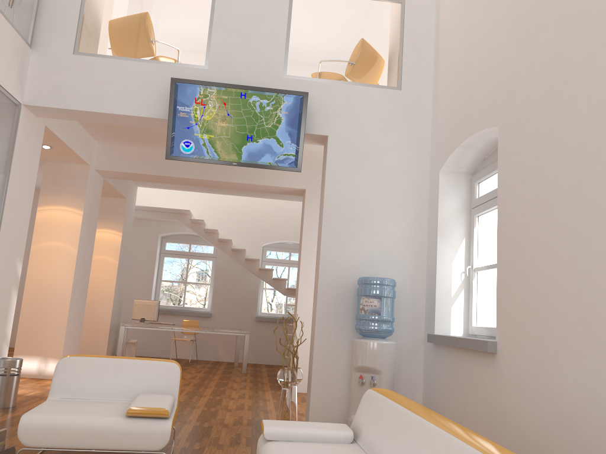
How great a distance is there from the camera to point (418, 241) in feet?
18.0

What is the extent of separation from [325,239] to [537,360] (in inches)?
103

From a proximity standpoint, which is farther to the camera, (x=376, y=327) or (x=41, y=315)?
(x=41, y=315)

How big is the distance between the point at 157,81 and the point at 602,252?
4491 mm

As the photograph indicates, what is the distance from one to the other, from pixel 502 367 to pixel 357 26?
3982mm

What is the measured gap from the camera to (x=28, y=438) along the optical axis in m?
3.19

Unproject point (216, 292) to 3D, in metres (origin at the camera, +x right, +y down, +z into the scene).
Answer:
(-1.89, 1.43, 11.51)

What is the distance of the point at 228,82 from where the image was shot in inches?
220

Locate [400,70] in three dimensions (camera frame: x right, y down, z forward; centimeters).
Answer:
(108, -174, 581)

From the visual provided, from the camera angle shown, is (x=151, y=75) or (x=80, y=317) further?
(x=80, y=317)

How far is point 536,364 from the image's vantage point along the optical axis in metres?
3.20

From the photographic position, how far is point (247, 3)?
18.9 ft

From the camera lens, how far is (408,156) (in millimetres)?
5638

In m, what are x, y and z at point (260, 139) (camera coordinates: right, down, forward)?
(-0.44, -0.89, 5.38)

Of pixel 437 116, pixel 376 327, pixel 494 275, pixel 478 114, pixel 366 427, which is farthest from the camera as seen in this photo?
pixel 437 116

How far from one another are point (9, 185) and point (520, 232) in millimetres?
4721

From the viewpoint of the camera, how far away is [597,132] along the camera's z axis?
9.22 ft

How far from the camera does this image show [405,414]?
2.58m

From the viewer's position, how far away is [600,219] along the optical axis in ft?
8.91

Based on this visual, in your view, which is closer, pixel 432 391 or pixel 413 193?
pixel 432 391

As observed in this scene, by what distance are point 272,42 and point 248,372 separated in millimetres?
6067

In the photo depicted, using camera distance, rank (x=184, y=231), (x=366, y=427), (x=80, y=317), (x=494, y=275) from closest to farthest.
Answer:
(x=366, y=427) < (x=494, y=275) < (x=80, y=317) < (x=184, y=231)

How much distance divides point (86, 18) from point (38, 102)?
1.05m
